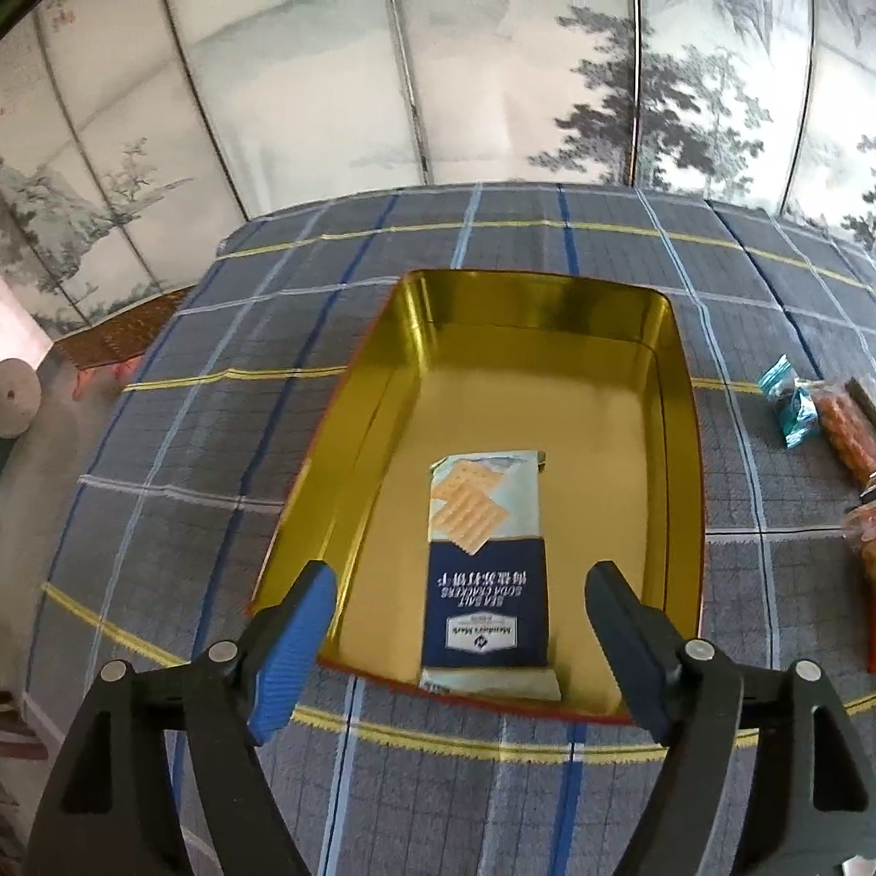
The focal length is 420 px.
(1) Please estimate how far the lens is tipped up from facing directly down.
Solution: 36 deg
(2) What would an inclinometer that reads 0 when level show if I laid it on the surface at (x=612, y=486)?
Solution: 1 deg
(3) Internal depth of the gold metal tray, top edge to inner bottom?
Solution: 45 mm
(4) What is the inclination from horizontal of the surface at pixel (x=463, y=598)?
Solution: 3 deg
